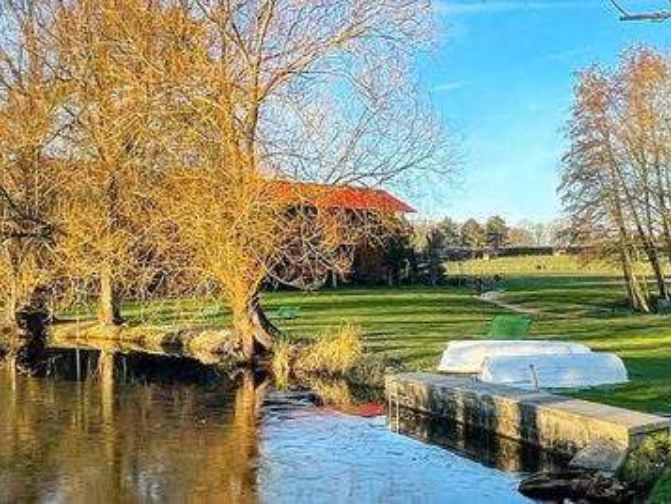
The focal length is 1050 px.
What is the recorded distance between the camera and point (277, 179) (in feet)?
63.2

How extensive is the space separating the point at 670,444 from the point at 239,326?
12762 mm

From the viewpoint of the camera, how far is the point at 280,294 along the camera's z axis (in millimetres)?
43485

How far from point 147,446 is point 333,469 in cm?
257

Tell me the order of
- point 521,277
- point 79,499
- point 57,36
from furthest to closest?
1. point 521,277
2. point 57,36
3. point 79,499

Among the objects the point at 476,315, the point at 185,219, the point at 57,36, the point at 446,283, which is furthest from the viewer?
the point at 446,283

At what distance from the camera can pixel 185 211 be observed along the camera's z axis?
1935 centimetres

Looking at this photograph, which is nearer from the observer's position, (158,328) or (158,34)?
(158,34)

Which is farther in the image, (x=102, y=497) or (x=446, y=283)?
(x=446, y=283)

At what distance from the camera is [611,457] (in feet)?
30.5

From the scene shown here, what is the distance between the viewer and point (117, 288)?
25.7m

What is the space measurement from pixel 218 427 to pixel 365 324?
13842mm

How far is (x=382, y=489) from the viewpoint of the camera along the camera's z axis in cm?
976

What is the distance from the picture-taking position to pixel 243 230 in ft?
62.6

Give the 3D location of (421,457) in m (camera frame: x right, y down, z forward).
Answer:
(0.92, 2.20, 11.15)

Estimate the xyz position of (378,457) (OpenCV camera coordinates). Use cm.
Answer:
(46, 221, 1121)

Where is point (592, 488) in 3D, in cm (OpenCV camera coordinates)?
(223, 204, 900)

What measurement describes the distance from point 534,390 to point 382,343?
859 centimetres

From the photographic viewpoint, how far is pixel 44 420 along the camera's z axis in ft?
46.9

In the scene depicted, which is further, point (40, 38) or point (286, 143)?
point (40, 38)

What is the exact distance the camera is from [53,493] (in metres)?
9.71

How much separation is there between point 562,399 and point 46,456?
577cm

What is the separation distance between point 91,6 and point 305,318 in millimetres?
11368
